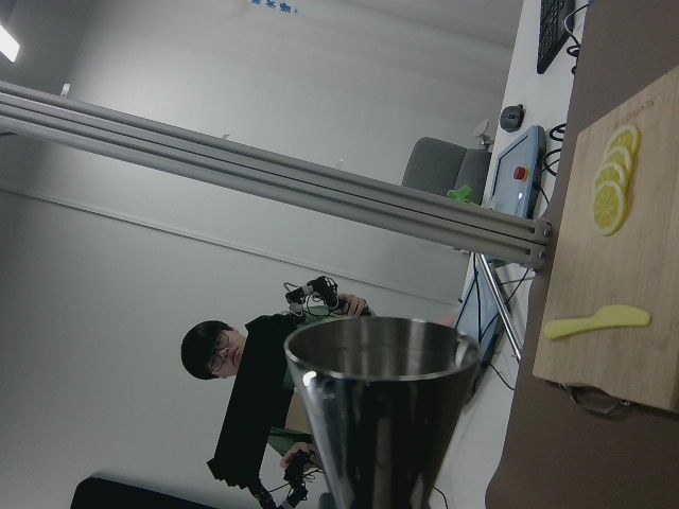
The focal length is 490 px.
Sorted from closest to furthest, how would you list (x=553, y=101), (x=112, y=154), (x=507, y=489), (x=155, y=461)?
(x=507, y=489) → (x=112, y=154) → (x=553, y=101) → (x=155, y=461)

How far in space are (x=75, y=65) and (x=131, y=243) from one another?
1.063 meters

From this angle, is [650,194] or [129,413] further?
[129,413]

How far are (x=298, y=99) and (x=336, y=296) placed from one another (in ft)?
5.703

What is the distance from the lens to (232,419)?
4.010ft

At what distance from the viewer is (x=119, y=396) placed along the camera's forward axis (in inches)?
96.16

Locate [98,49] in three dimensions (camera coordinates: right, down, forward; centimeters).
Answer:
(-134.3, -115.7, 273.2)

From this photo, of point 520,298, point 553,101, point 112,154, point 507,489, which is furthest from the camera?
point 553,101

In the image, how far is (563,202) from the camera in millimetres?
670

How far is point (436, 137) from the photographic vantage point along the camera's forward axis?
9.153ft

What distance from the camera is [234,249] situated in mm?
2599

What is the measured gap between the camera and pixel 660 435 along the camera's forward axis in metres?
0.399

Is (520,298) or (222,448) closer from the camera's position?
(520,298)

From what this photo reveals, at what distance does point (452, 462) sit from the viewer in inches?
44.51

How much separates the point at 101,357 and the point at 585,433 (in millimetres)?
2461

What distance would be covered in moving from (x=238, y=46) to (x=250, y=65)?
13.5 centimetres

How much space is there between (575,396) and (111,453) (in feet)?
8.058

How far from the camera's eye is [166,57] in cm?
274.9

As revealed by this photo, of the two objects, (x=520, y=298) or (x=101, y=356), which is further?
(x=101, y=356)

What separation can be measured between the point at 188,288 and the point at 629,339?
7.728ft

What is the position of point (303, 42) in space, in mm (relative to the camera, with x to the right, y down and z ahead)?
(-206, -1226, 2819)

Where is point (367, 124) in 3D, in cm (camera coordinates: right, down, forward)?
(15.5, -74.6, 277.1)

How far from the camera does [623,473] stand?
43.1cm
